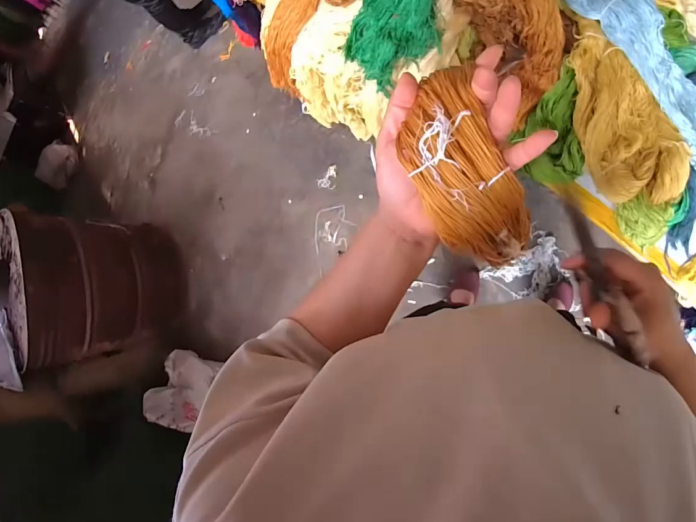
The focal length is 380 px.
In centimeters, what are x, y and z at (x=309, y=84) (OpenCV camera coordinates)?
(-10.1, -37.9, 77.4)

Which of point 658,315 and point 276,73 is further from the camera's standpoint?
point 276,73

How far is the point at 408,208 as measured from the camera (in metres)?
0.301

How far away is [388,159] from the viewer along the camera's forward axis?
294 millimetres

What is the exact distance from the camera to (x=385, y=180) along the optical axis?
0.301 metres

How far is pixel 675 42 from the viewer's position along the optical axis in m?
0.471

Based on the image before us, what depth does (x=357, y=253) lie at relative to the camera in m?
0.333

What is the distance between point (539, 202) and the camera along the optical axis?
3.932 feet

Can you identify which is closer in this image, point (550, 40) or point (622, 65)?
point (622, 65)

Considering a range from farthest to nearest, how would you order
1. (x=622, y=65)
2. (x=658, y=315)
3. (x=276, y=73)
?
(x=276, y=73) → (x=622, y=65) → (x=658, y=315)

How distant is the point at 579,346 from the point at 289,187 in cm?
143.4

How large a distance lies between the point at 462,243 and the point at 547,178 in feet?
1.468

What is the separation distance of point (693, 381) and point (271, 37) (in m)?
0.915

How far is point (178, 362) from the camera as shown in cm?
152.0

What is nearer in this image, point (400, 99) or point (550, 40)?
point (400, 99)

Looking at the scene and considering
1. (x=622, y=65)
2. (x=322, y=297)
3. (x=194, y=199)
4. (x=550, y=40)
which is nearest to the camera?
(x=322, y=297)

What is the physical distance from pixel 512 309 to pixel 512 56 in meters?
0.584

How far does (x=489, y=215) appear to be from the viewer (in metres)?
0.269

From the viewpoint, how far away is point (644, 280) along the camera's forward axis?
0.237 metres

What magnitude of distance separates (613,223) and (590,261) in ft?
1.498

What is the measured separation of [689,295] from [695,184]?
0.235 m

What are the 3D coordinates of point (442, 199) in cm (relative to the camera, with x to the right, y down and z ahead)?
(6.7, -4.4, 26.4)

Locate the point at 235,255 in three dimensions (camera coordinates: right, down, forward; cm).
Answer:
(-50.2, -1.5, 163.4)
